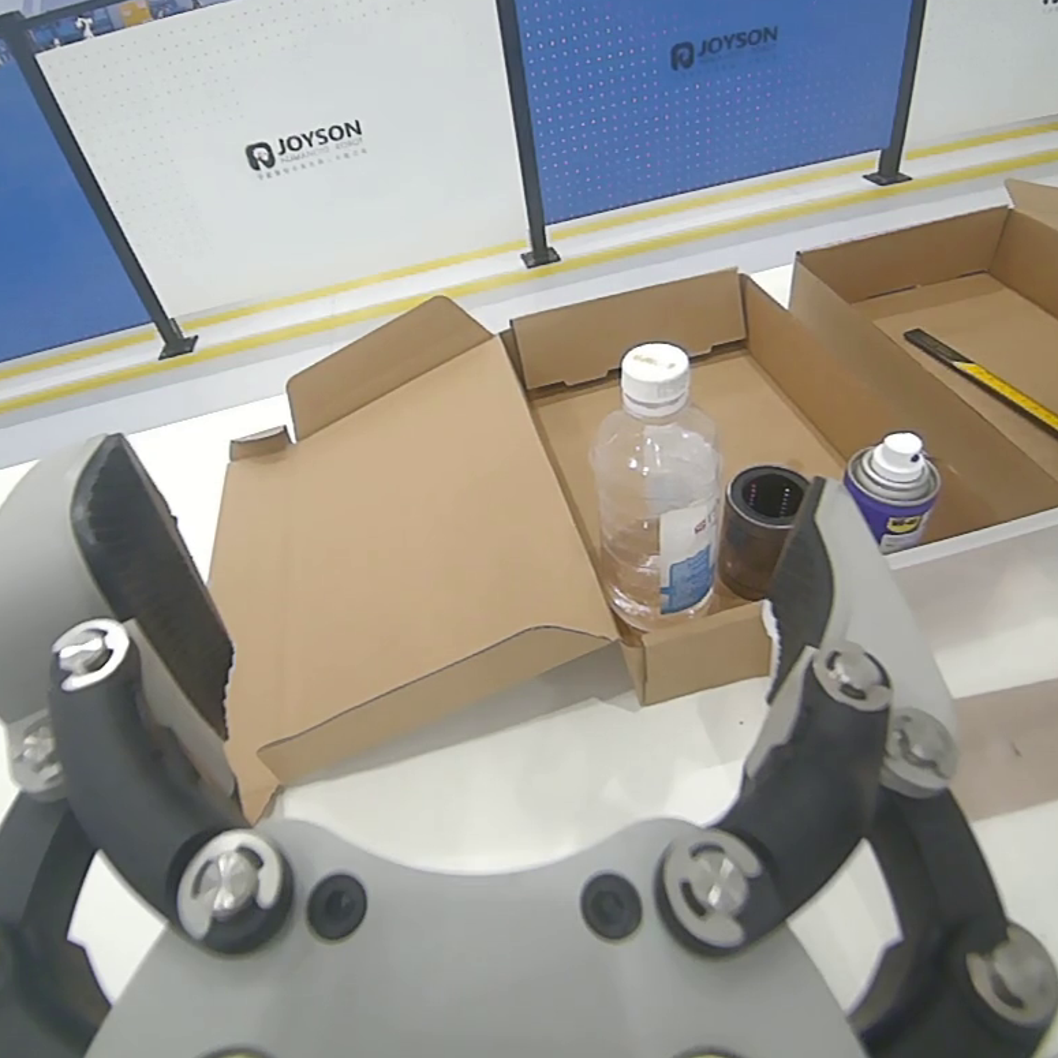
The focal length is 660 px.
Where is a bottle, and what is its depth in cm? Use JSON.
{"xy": [654, 459], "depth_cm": 30.9}
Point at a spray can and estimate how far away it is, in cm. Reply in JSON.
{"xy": [890, 478], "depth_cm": 32.3}
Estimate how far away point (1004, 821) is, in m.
0.288
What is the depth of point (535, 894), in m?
0.061
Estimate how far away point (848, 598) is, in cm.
9.3
